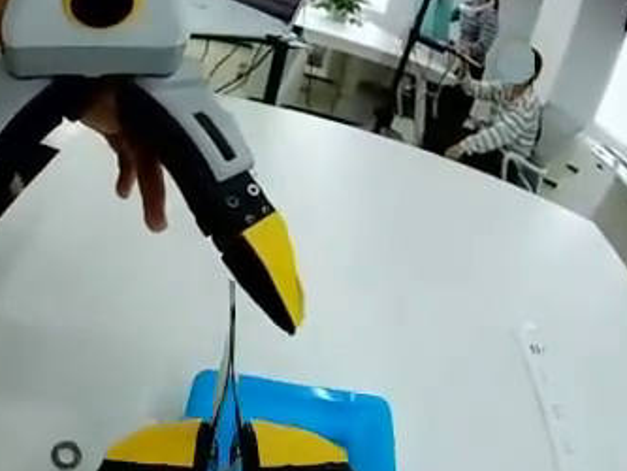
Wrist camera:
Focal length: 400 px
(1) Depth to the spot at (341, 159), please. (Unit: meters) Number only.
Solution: 0.619
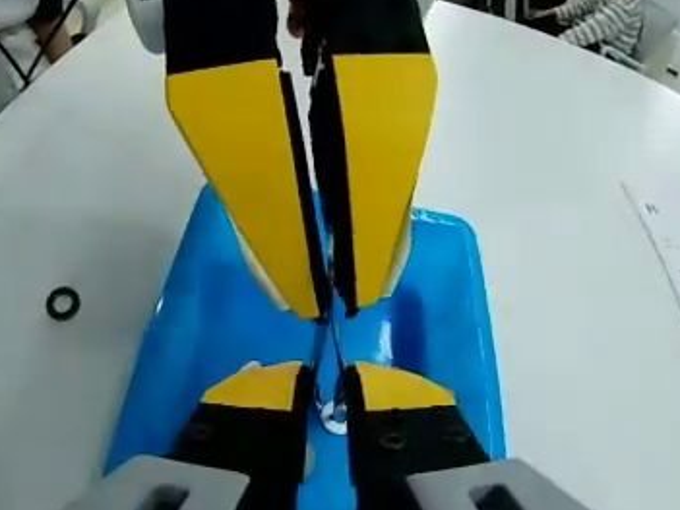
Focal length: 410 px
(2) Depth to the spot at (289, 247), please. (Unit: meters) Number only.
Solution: 0.069
